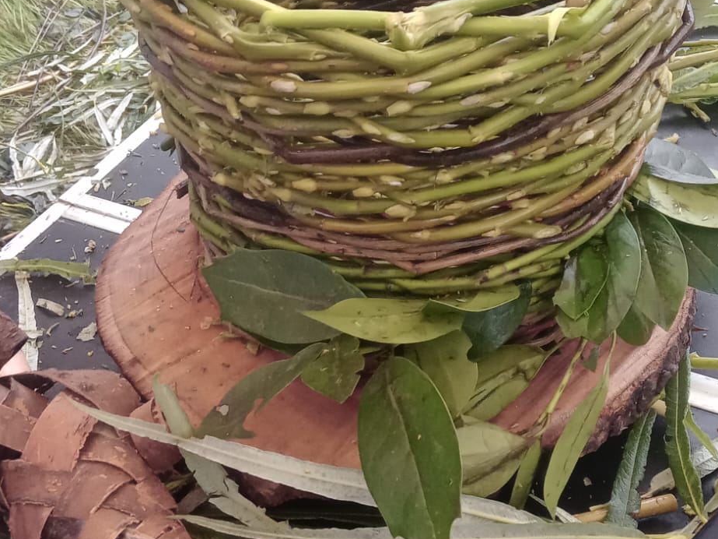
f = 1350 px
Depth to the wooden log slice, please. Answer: Estimated at 53.0 centimetres.
